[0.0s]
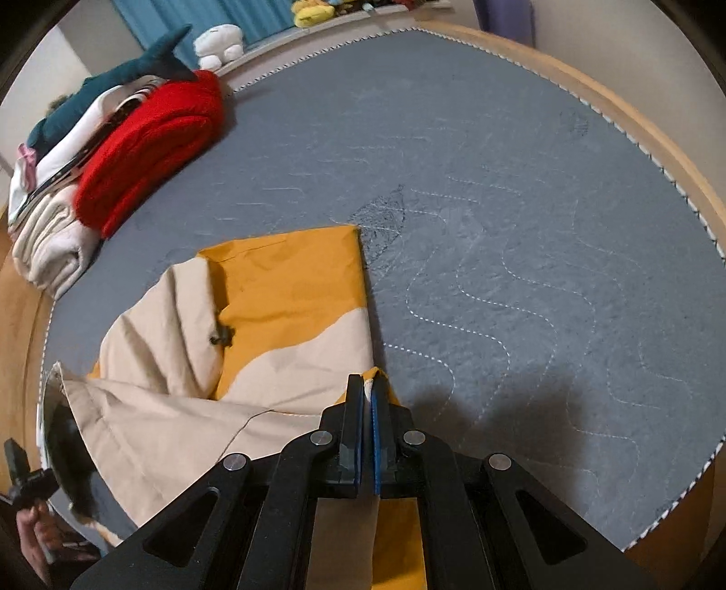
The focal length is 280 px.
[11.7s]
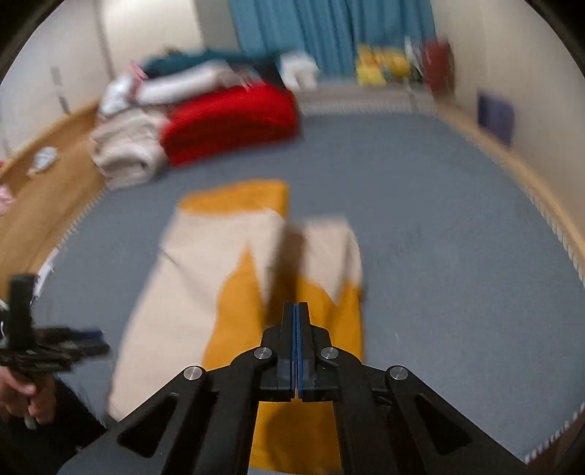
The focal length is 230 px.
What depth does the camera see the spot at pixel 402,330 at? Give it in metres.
0.284

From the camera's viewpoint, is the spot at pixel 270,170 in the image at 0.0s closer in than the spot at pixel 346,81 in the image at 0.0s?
Yes.

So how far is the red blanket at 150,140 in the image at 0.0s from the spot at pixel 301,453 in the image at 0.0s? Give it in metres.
0.831

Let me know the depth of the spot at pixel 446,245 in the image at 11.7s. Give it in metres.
0.364

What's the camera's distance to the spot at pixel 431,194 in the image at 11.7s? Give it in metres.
0.468

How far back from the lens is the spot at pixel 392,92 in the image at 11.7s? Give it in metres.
0.942

